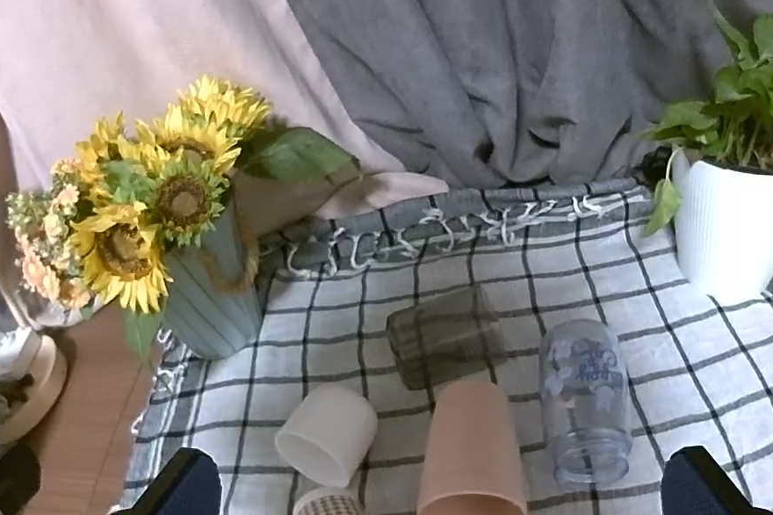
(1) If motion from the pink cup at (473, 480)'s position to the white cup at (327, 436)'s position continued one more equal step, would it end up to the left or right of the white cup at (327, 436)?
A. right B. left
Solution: B.
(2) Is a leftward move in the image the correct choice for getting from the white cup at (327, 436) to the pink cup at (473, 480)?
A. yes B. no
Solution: B.
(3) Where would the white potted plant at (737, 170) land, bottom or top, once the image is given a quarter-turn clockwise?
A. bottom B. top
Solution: A.
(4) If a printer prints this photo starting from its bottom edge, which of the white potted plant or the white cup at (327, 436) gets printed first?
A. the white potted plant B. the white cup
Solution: B.
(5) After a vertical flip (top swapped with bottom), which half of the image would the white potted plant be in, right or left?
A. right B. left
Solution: A.
